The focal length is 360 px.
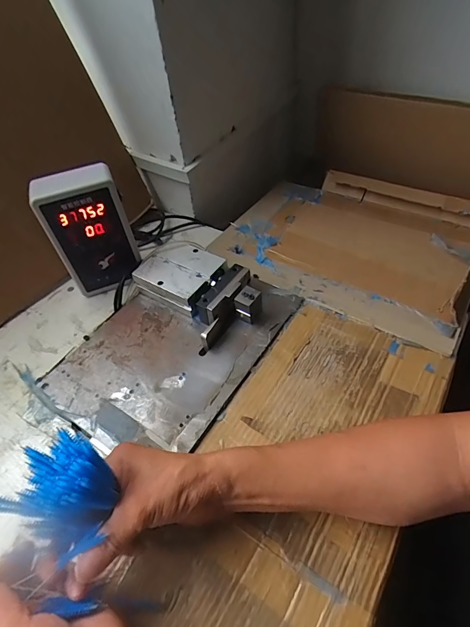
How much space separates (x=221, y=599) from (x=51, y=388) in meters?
0.314

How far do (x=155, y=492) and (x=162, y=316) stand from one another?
0.948ft

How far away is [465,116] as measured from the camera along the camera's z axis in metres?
0.598

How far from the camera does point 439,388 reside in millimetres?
434

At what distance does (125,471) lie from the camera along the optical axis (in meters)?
0.304

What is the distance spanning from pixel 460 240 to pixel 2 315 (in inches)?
30.26

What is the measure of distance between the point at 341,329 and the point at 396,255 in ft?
0.604

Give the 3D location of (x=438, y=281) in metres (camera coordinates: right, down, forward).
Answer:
(0.309, -0.049, 0.548)

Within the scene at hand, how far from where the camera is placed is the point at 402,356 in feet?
1.522

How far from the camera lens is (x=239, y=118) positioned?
0.980 meters

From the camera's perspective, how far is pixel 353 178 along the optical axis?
0.716m

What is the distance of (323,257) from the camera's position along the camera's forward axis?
60.9 centimetres

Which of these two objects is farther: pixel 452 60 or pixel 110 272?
pixel 110 272

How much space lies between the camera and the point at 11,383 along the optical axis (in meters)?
0.494

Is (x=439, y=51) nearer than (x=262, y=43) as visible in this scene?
Yes

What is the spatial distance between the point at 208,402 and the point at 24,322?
13.40 inches

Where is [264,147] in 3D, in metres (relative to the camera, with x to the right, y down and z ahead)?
(0.083, -0.466, 1.012)

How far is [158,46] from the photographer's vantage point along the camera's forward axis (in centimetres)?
50.2

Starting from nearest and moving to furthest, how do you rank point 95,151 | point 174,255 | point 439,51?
point 439,51 < point 174,255 < point 95,151

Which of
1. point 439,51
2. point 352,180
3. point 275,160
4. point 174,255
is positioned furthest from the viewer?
point 275,160

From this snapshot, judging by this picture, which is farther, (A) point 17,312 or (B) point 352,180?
(B) point 352,180

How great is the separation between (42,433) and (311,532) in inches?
12.97

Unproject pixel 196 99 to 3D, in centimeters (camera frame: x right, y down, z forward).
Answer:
(-10.7, -60.1, 101.6)
